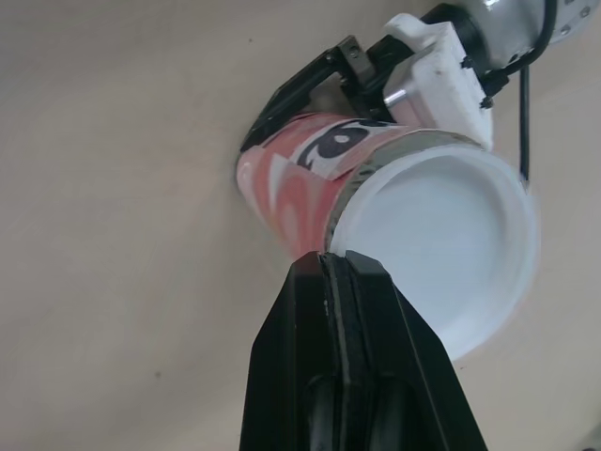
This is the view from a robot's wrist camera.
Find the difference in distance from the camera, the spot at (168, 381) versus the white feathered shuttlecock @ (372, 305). can't see any white feathered shuttlecock
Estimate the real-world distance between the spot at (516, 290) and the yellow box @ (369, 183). not visible
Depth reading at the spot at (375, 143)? 4.3 in
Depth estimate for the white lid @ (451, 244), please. 4.8 in
